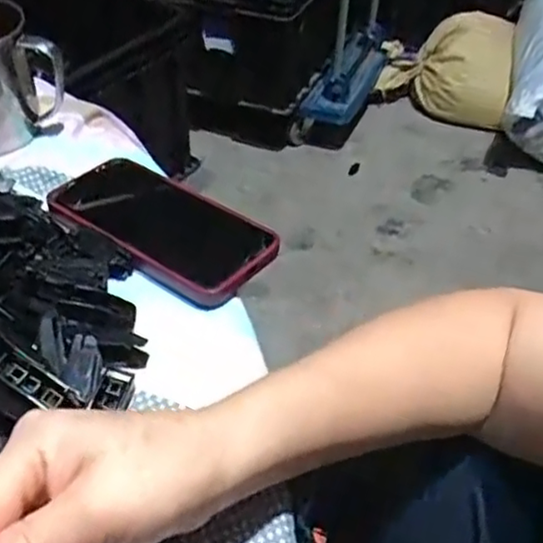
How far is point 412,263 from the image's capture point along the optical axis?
5.659ft

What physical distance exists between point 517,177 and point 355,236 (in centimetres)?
56.4

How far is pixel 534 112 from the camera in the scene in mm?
1777

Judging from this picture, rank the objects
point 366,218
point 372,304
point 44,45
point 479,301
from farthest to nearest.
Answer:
point 366,218
point 372,304
point 44,45
point 479,301

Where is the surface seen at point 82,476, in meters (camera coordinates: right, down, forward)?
(-0.063, 0.069, 0.213)

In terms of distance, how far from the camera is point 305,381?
0.281 meters

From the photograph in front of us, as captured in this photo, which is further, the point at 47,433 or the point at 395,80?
the point at 395,80

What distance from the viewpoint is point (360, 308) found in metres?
1.576

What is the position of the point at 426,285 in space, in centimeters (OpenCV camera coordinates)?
(39.7, 3.6, 169.2)

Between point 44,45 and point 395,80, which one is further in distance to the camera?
point 395,80

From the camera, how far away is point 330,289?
1584 mm

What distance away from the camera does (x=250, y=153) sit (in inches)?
82.86

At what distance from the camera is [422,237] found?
5.839 feet

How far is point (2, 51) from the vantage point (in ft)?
1.623

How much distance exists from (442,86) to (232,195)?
0.843 m

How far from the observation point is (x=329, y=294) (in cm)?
157.2

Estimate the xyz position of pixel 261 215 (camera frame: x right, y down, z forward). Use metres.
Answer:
(-0.027, -0.153, 1.808)

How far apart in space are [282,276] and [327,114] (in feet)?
2.072

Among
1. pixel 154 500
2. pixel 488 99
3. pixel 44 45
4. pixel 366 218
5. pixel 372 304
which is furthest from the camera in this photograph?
pixel 488 99

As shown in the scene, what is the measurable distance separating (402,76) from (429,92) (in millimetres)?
108

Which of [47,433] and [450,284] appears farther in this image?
[450,284]

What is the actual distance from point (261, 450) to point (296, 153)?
188.5 cm

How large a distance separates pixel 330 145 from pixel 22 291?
178.7 centimetres
